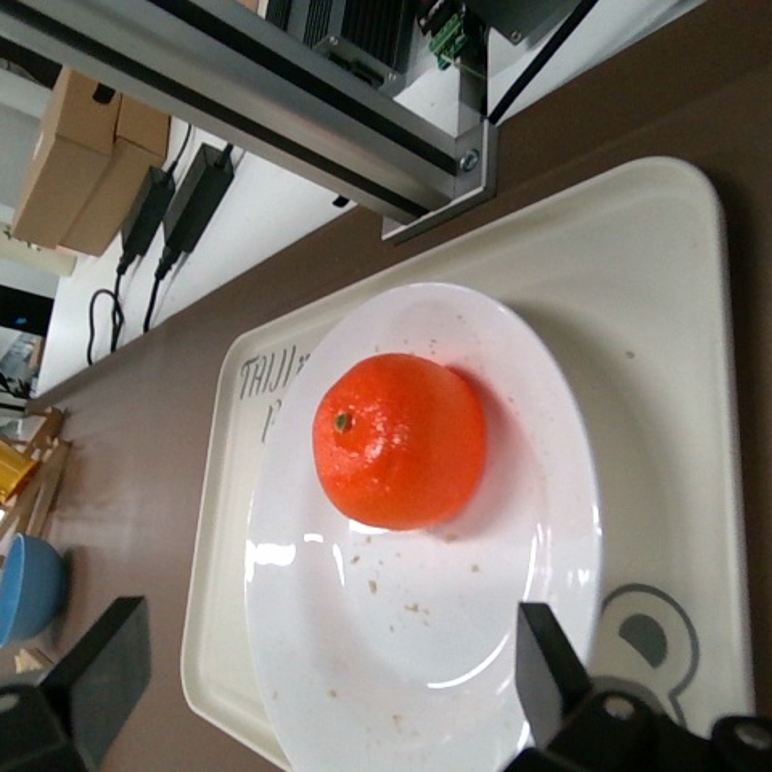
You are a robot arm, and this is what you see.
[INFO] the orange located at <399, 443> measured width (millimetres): 73
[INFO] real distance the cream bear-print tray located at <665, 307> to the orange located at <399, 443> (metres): 0.11
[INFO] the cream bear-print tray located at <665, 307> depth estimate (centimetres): 22
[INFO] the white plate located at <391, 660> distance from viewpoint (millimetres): 291
